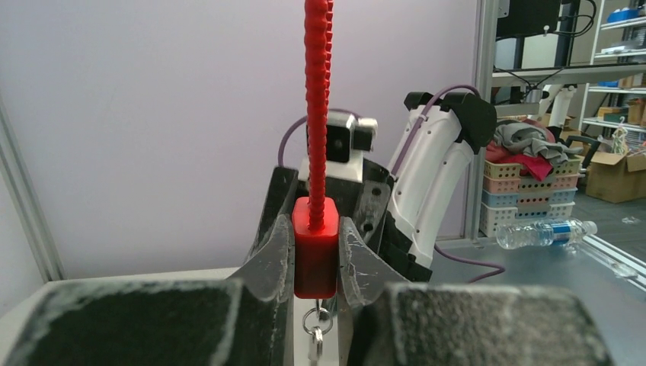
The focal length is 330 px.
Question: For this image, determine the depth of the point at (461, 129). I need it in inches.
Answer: approx. 18 inches

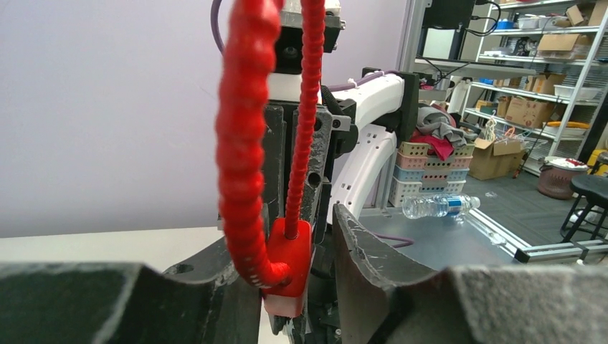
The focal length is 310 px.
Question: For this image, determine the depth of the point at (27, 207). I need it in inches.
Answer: approx. 26 inches

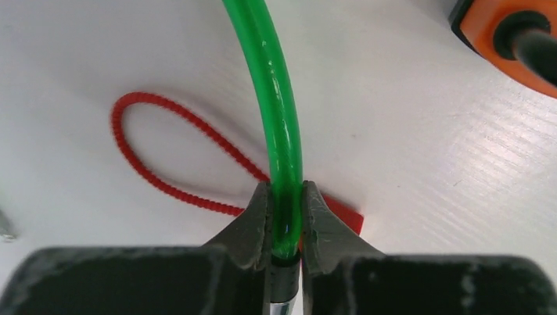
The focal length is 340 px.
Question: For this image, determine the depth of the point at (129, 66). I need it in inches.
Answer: approx. 7 inches

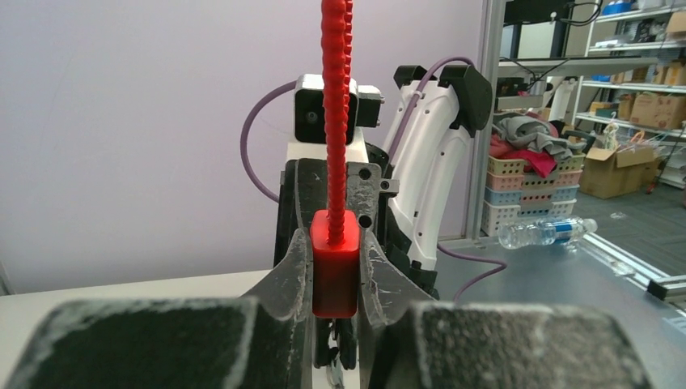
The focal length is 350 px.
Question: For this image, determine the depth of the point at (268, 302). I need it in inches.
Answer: approx. 3 inches

